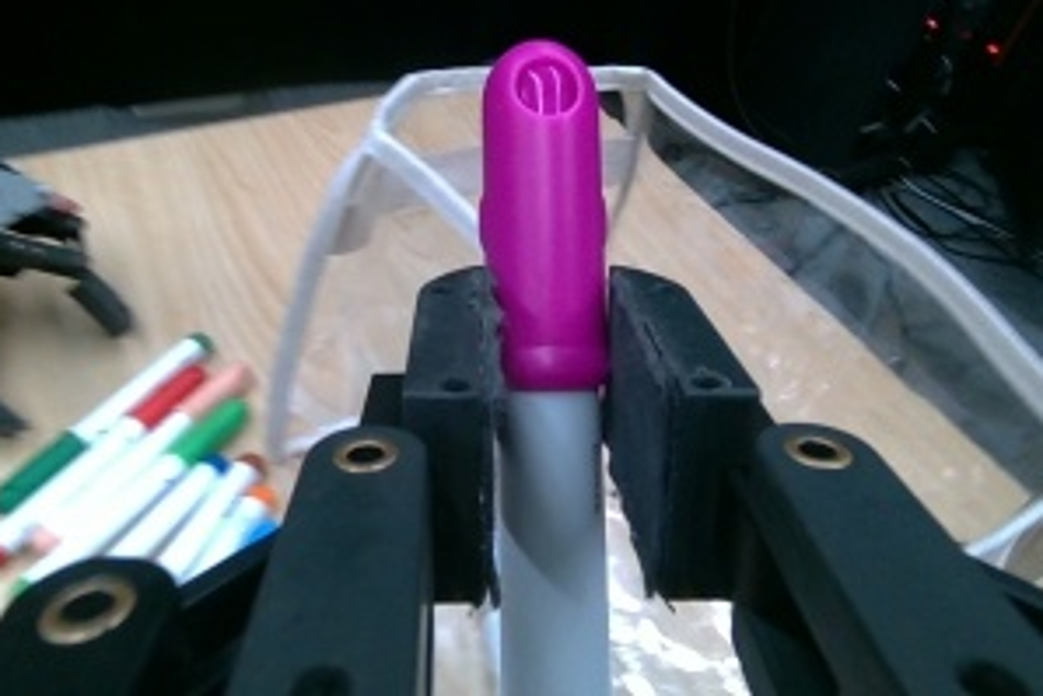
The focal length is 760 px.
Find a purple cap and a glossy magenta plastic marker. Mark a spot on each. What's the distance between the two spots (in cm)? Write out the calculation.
Purple cap: at (540, 106), depth ~ 11.7 cm
Glossy magenta plastic marker: at (544, 218), depth ~ 10.3 cm
Gap in the image plane ~ 1.8 cm
Depth gap = 11.7 - 10.3 = 1.4 cm
Straight-line distance = sqrt(gap in the image plane**2 + depth gap**2) = sqrt(1.8**2 + 1.4**2) = 2.3 cm
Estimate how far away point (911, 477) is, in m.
0.453
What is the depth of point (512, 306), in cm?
9.9
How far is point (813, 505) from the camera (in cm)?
6.2
